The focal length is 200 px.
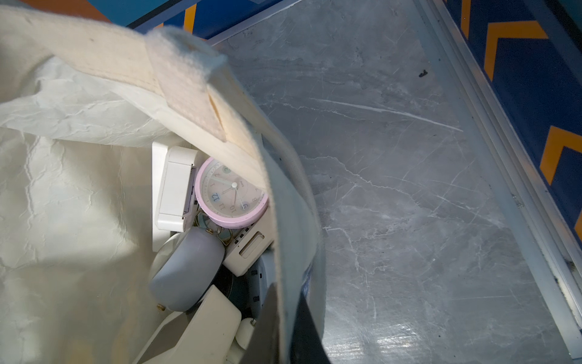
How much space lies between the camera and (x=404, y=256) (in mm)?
287

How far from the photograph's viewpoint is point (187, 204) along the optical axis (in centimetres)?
23.3

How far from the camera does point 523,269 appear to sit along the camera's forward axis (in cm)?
25.1

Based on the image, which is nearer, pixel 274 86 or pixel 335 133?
pixel 335 133

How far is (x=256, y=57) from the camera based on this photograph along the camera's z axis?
416 mm

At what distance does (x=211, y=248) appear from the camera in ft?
0.77

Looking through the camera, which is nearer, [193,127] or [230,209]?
[193,127]

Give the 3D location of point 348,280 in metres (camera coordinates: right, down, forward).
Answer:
(0.092, 0.138, 0.301)

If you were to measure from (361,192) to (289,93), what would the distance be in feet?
0.69

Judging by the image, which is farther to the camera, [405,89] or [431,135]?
[405,89]

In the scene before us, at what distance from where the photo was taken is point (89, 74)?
4.23 inches

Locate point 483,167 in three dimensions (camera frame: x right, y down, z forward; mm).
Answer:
(274, -16, 281)

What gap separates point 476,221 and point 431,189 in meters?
0.06

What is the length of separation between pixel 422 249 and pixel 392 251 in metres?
0.04

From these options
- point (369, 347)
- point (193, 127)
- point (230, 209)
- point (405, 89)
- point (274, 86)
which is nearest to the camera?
point (193, 127)

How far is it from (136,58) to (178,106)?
0.02 metres

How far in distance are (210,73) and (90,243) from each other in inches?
10.99

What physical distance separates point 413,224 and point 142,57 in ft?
1.10

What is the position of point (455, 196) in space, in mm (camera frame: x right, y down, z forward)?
(236, 21, 283)

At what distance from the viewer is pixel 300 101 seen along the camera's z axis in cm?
37.1

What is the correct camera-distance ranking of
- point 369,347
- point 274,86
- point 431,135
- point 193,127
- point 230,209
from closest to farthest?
point 193,127
point 230,209
point 369,347
point 431,135
point 274,86

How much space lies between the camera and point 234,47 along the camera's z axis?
17.25 inches

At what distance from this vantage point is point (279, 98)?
15.12 inches
